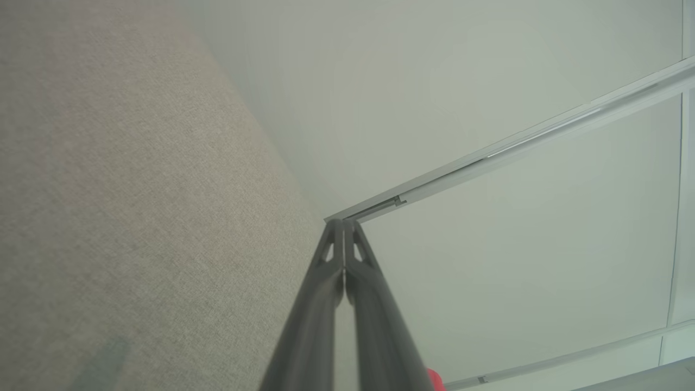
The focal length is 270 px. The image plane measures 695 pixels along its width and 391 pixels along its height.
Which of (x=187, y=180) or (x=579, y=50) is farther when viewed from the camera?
(x=579, y=50)

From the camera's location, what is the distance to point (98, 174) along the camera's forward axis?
17.0 cm

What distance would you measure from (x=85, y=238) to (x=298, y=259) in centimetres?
24.2

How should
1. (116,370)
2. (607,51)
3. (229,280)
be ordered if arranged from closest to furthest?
(116,370) → (229,280) → (607,51)

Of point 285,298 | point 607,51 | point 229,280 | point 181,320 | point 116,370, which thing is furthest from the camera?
point 607,51

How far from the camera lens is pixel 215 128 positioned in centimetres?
31.8

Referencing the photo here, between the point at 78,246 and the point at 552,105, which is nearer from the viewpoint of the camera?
the point at 78,246

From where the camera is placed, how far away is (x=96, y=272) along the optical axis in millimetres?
147

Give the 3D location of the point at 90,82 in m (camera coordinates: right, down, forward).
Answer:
(-0.196, -0.098, 0.191)

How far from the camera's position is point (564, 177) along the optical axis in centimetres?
58.4

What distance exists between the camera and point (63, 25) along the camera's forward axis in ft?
0.615

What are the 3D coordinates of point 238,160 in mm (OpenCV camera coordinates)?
(-139, -63, 335)

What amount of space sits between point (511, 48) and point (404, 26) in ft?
0.688

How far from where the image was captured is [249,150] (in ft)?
1.223

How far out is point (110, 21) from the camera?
0.776ft

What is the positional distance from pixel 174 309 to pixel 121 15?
299 mm

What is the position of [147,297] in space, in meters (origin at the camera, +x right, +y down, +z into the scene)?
(-0.129, 0.056, 0.167)

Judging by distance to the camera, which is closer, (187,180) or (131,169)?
(131,169)

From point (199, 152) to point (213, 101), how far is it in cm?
11.2

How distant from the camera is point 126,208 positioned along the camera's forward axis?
0.178m

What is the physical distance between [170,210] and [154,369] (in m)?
0.113

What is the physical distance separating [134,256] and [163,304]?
0.038m

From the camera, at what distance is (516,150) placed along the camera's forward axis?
1.829 feet
